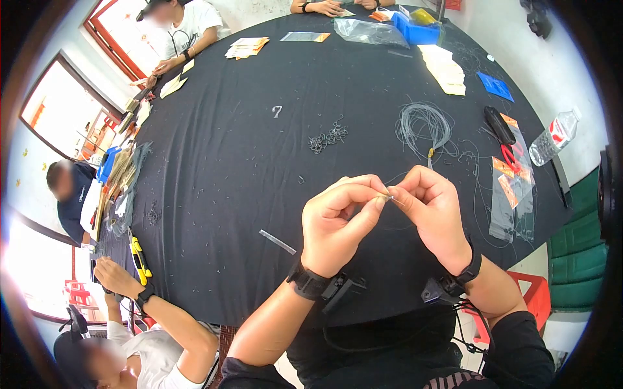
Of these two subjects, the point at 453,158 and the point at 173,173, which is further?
the point at 173,173

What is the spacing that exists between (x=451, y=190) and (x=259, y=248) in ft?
0.99

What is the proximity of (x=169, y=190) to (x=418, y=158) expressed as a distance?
568mm

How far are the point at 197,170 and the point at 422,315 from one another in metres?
0.61

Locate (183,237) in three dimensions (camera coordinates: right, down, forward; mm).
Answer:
(-277, 91, 361)

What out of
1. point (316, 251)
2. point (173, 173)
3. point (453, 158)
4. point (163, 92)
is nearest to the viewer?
point (316, 251)

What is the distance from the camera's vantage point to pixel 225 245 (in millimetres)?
337

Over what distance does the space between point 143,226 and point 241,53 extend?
2.215 ft

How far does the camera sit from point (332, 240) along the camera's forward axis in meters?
0.20

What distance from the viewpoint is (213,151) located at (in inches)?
16.49

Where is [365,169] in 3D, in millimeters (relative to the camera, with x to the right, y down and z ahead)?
(94, -45, 337)

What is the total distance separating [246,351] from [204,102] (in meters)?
0.65

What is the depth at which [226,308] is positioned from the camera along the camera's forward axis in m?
0.30

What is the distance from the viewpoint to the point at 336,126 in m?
0.38

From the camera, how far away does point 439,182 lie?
0.629ft

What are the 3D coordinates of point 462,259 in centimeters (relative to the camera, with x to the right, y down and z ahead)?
(18.3, 7.8, 17.9)

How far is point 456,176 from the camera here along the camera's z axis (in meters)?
0.30

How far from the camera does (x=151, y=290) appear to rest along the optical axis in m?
0.28

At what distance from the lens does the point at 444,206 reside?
7.18 inches

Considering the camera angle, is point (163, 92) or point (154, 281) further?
point (163, 92)

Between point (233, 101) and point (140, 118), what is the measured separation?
1.984 feet

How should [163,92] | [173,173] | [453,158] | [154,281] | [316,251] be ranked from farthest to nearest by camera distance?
[163,92] > [173,173] > [154,281] > [453,158] > [316,251]

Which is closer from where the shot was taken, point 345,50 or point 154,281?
point 154,281
